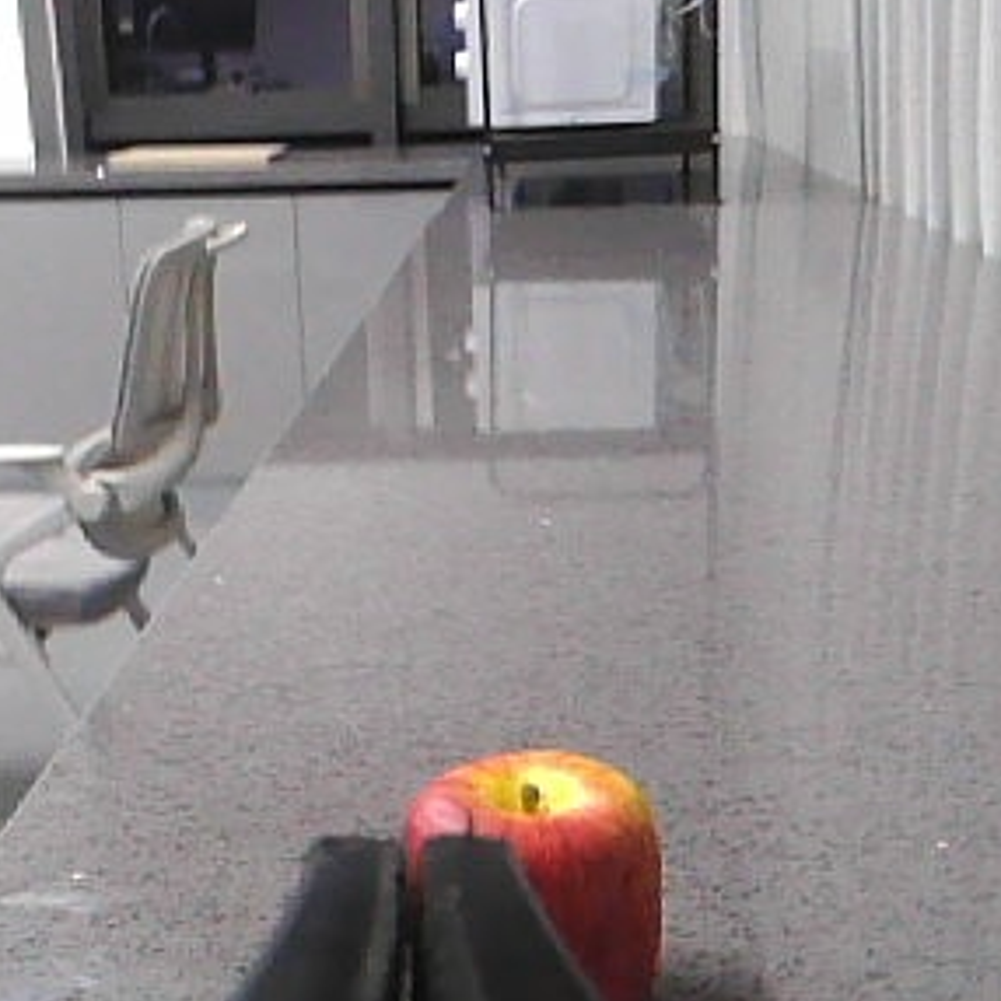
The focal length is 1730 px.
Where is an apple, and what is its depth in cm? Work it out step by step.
Pixel: (575, 820)
Edge pixels: (435, 779), (659, 916)
Size in the image = √((659 − 435)² + (916 − 779)²) = 263 px
Actual size ≈ 6.6 cm
Depth = focal length × actual size / size in the image = 1730 × 6.6 / 263 = 43.4 cm
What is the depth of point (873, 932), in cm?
49.4
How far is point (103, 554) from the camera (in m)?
2.333
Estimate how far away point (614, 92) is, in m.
2.739
